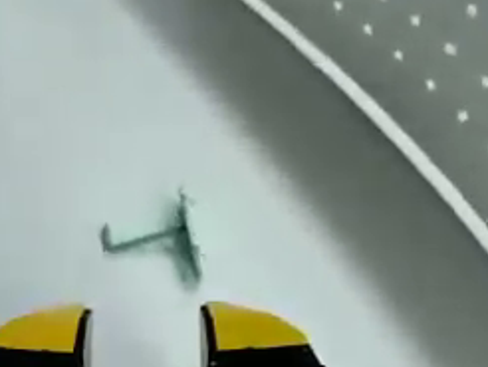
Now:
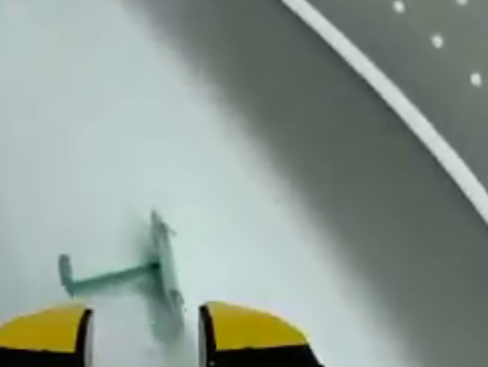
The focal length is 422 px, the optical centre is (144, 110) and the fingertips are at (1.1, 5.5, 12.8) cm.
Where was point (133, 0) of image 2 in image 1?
[145, 25]
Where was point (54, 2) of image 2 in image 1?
[80, 27]
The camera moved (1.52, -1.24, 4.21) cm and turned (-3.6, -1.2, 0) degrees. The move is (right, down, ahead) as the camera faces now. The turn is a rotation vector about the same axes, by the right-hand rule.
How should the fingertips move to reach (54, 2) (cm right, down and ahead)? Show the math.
In image 1: (80, 27)
Lens distortion: small
Corrected for the turn = (80, 27) rotated by (3.6, 1.2, 0) degrees = (88, -1)
Shift in x = 88 - 54 = 34 px
Pixels from centre = 88 - 144 = -56 px
Depth = (focal length × move right - pixels from centre × move ahead) / shift = (422 × 1.52 - (-56) × 4.21) / 34 = (641.44 - (-235.76)) / 34 = 877.2 / 34 = 25.8 cm
Right of the camera ≈ -5.7 cm
Down from the camera ≈ -6.9 cm
From the fingertips = (right, down, depth) - fingertips = (-5.7, -6.9, 25.8) - (1.1, 5.5, 12.8) = (-6.8, -12.4, 13.0) cm
Between the fingers? no
